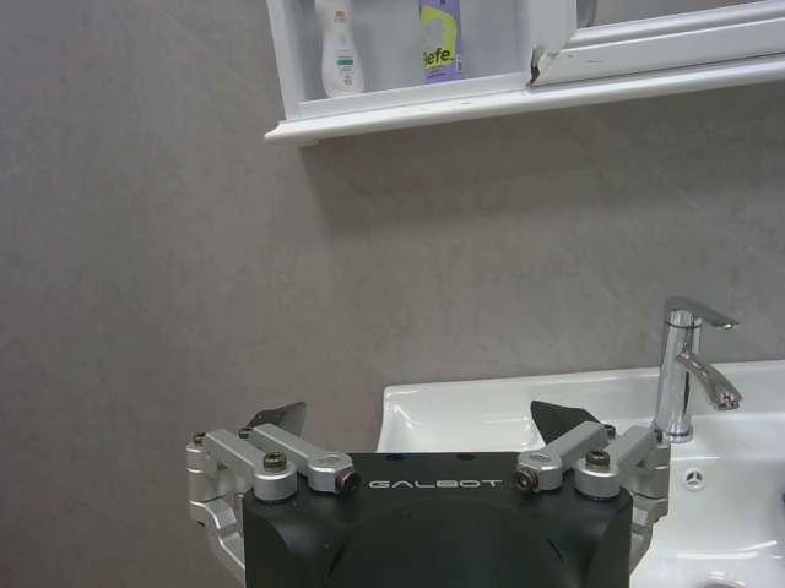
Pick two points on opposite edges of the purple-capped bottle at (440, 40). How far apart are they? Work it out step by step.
True span ~ 4.2 cm
Opposite edges: (424, 41), (462, 39)
Apparent span = sqrt((462 - 424)**2 + (41 - 39)**2) = 38 px
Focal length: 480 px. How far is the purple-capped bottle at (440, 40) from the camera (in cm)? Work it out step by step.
Depth = focal length * true span / apparent span = 480 * 4.2 / 38 = 53.1 cm
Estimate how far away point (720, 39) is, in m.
0.477
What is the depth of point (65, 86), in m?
0.668
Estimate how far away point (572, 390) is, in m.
0.689
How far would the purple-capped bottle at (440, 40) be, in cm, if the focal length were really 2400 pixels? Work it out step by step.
Depth = focal length * true span / apparent span = 2400 * 4.2 / 38 = 265.3 cm
